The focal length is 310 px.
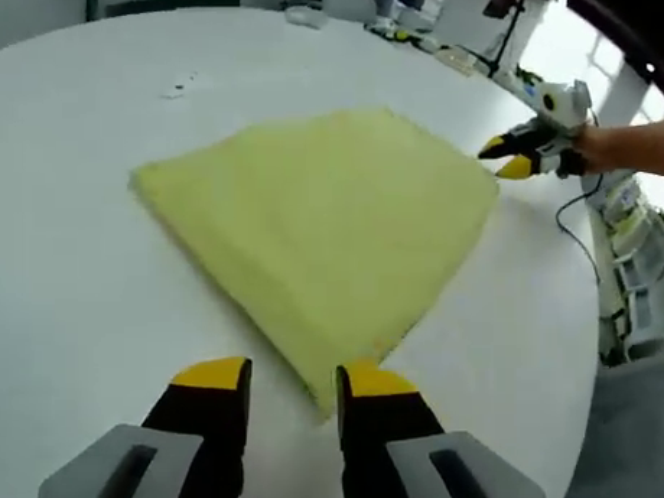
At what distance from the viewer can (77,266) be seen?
13.8 cm

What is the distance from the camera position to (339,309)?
185mm

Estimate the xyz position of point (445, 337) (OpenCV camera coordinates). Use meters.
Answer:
(0.081, 0.062, 0.201)

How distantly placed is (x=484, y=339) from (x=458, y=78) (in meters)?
1.067

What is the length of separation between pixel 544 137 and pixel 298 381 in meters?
0.442

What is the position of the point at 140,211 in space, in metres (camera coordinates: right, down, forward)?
(-0.130, -0.024, 0.179)

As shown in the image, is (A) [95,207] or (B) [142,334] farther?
(A) [95,207]

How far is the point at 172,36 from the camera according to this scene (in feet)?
1.404

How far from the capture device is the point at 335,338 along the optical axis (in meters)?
0.171

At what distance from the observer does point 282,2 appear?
1.760m

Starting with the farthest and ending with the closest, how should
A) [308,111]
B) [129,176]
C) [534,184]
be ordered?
[534,184] → [308,111] → [129,176]

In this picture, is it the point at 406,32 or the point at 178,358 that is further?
the point at 406,32

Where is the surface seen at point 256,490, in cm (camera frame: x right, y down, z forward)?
(-3.0, 11.4, 10.8)

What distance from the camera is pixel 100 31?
15.58 inches

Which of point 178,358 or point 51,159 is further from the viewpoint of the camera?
point 51,159

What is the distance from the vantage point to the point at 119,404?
0.353 feet

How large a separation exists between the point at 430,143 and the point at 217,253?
0.330 m

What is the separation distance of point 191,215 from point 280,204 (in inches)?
2.60

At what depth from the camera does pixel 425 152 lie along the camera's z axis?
0.365m

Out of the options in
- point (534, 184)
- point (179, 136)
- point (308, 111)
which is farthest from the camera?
point (534, 184)

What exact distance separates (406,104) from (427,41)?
0.968 meters

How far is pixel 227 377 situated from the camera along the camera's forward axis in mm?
91

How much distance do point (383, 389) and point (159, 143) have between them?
0.835 ft
